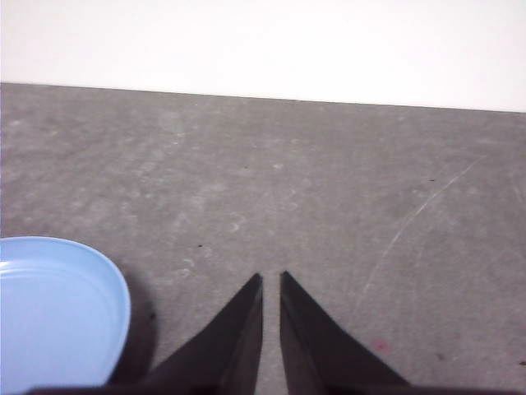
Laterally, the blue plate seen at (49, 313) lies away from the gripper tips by 15.7cm to the left.
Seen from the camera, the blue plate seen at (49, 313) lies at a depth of 26.5cm.
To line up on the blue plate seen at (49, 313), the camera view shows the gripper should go down.
